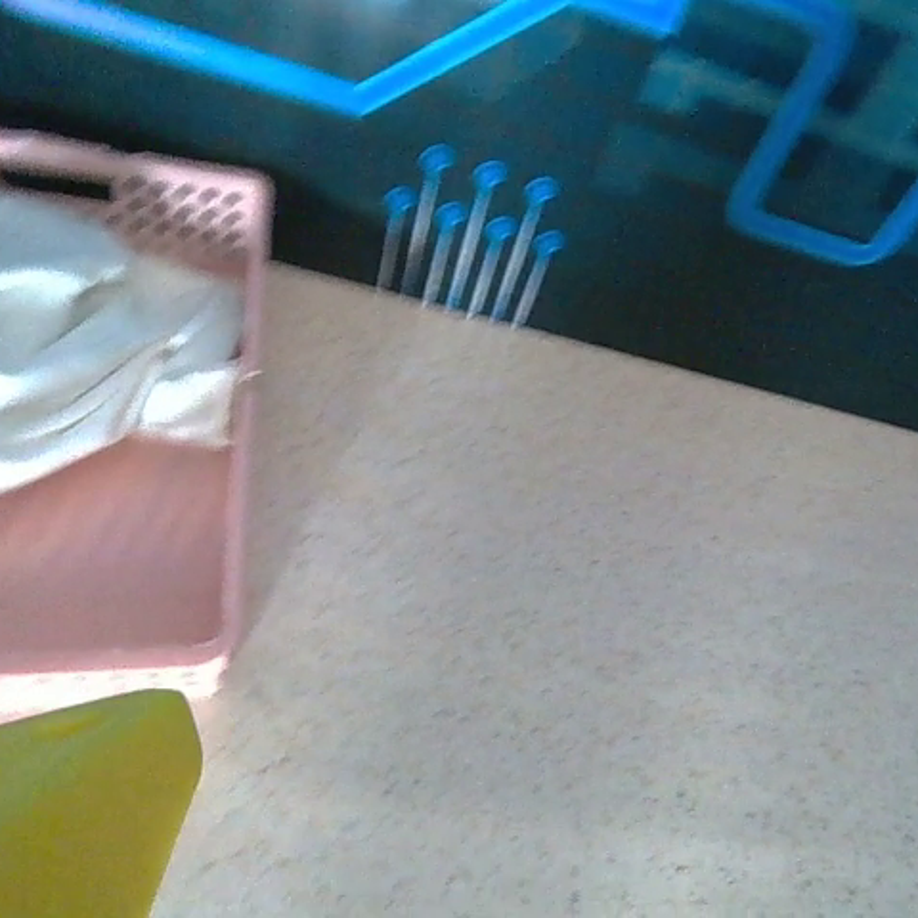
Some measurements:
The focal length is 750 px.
[request] To look directly at the white t-shirt at (56, 356), should a person facing the camera head-on turn left or right?
[reply] right
[request] After spinning the image half a turn, is the white t-shirt at (56, 356) on the right-hand side?
[reply] yes
